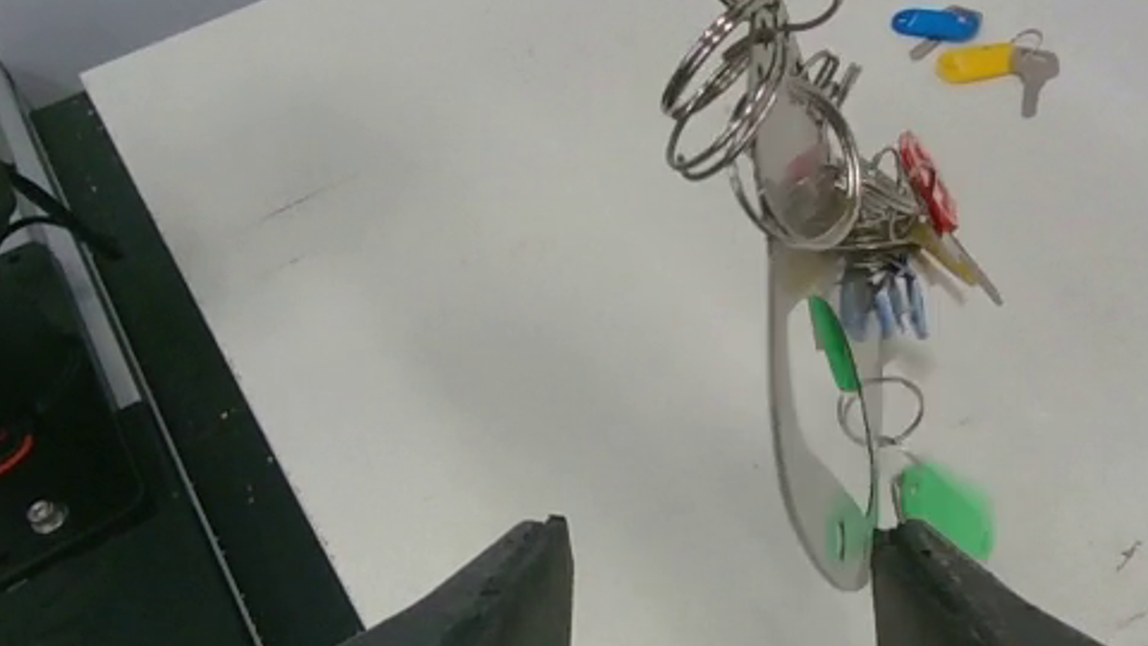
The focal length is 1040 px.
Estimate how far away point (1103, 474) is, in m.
0.38
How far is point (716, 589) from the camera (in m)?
0.37
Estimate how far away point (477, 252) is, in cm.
49.0
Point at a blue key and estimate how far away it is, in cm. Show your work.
Position in the image: (921, 22)
Endpoints: (893, 25), (979, 25)
Apparent size = 979 − 893 = 86 px
True size ≈ 4.7 cm
Distance from the camera = focal length × true size / apparent size = 1040 × 4.7 / 86 = 56.8 cm
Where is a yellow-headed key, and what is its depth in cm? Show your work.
Position in the image: (986, 61)
Endpoints: (938, 69), (1016, 58)
Apparent size = √((1016 − 938)² + (69 − 58)²) = 79 px
True size ≈ 4.2 cm
Distance from the camera = focal length × true size / apparent size = 1040 × 4.2 / 79 = 55.3 cm
